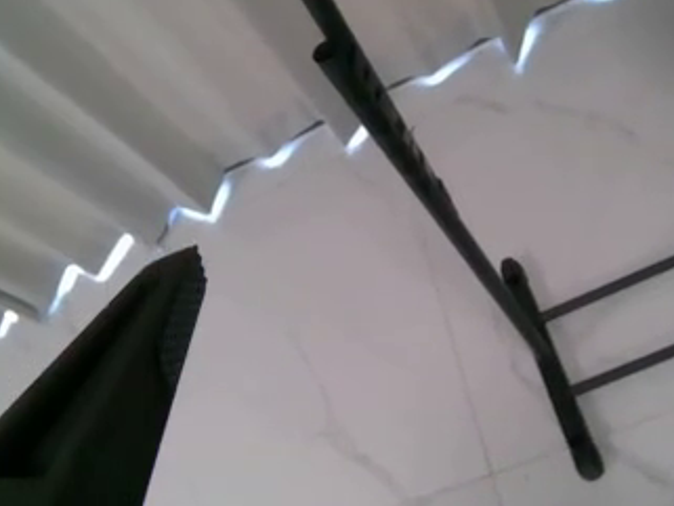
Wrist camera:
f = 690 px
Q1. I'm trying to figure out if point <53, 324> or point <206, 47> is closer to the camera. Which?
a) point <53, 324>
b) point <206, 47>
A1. b

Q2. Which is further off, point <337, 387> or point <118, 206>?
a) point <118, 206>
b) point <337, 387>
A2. a

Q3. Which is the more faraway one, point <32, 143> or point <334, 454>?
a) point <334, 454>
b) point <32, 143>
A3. b

